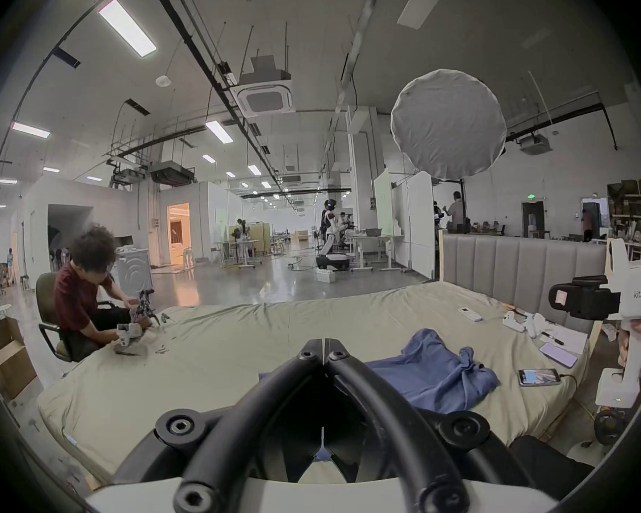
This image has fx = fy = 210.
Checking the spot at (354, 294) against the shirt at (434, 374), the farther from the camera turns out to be the spot at (354, 294).
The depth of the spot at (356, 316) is 0.98m.
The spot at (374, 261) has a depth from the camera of 5.18m.
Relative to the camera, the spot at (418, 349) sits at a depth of 0.58m.
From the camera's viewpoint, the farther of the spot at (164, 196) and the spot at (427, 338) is the spot at (164, 196).
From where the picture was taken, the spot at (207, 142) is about 6.23m away.
